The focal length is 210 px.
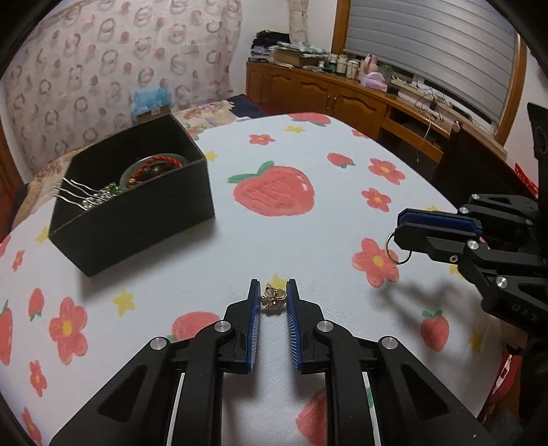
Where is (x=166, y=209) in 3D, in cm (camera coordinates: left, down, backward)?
(7.5, -1.7, -13.4)

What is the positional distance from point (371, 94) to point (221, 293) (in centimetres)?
129.4

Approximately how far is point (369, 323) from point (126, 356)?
0.163 meters

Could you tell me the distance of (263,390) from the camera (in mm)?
95

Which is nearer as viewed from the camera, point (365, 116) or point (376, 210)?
point (376, 210)

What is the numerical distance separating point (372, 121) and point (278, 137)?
3.529 feet

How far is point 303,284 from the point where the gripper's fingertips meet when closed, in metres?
0.023

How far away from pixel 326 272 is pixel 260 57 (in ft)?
7.152

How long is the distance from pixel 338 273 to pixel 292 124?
0.259 meters

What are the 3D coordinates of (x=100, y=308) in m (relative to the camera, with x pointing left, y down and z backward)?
(0.128, 0.056, -0.108)

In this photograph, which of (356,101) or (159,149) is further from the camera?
(356,101)

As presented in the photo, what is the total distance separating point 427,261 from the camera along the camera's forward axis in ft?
0.520

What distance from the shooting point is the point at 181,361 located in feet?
0.203

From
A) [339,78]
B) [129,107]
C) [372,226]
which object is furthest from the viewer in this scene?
[129,107]

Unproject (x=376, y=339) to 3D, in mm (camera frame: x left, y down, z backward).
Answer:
(-69, 71, -116)

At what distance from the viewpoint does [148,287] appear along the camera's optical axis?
12.6 centimetres

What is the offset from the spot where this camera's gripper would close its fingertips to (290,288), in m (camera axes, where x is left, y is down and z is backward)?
(-0.009, -0.005, 0.019)

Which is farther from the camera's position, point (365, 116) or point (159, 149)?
point (365, 116)

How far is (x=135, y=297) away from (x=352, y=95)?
1398 mm

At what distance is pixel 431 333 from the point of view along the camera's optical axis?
116mm

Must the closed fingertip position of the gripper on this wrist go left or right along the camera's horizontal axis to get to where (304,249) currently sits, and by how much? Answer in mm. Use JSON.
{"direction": "right", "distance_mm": 24}

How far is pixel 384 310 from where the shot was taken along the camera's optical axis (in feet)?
0.423

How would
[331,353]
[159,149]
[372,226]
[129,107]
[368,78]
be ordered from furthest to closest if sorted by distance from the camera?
[129,107], [368,78], [159,149], [372,226], [331,353]

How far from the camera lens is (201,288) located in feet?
0.433

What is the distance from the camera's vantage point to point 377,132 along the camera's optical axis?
1030 millimetres

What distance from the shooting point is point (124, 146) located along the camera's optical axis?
17.2 centimetres

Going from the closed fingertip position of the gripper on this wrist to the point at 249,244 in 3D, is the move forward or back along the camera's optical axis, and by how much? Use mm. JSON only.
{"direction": "forward", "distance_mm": 26}
